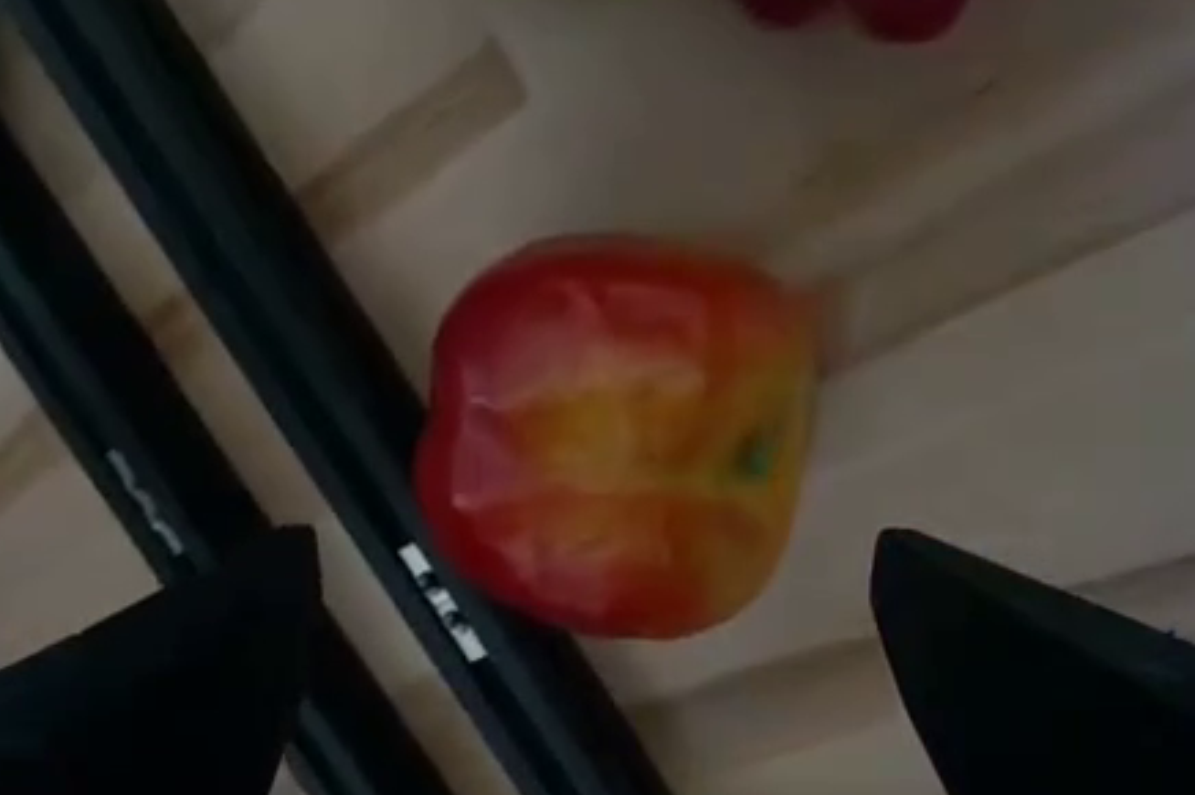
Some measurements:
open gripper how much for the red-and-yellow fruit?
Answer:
My estimate is 60 mm.
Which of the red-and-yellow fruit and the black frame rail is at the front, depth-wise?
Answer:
That's the red-and-yellow fruit.
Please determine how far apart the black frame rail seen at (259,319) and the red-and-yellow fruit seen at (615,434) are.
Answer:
I'd say 89 mm.
